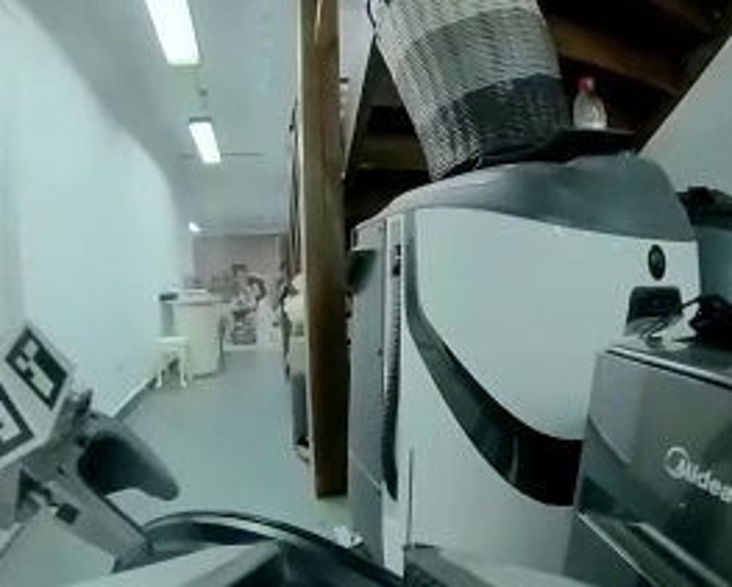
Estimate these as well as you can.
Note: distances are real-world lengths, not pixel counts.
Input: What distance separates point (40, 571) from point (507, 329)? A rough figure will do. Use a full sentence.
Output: The estimated distance from point (507, 329) to point (40, 571) is 63 inches.
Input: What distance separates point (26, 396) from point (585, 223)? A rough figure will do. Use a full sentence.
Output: The estimated distance from point (585, 223) to point (26, 396) is 26 inches.
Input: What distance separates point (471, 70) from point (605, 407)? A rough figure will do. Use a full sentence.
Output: The estimated distance from point (605, 407) to point (471, 70) is 28 inches.
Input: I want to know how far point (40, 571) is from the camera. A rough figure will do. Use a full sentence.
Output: Point (40, 571) sits 39 inches from the camera.
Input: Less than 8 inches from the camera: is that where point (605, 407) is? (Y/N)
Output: N
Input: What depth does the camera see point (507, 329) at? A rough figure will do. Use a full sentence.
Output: In camera coordinates, point (507, 329) has a depth of 23 inches.
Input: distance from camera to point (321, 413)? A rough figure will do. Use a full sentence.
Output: Point (321, 413) lies at roughly 64 inches from the camera.
